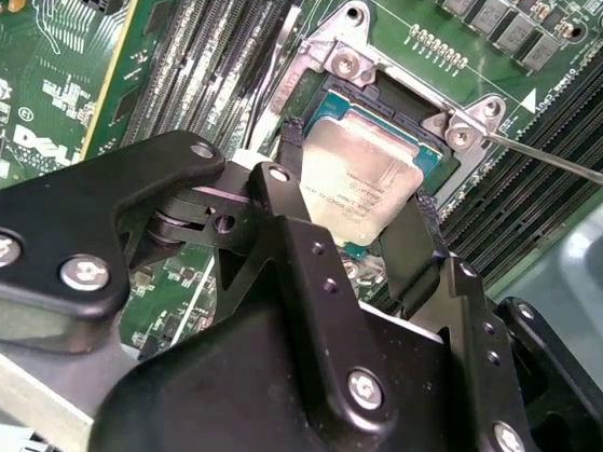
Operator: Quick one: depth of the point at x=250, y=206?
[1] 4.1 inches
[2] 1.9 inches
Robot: 1
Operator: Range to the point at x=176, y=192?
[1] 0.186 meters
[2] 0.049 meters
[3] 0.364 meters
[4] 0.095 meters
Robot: 4
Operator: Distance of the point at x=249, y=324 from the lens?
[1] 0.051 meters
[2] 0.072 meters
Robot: 2
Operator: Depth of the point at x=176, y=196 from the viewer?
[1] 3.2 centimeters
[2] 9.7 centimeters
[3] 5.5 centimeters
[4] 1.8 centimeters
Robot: 2
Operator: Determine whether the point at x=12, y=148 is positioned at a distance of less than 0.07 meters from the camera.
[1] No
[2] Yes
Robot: 1
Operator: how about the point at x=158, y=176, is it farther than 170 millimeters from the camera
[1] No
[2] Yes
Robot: 1
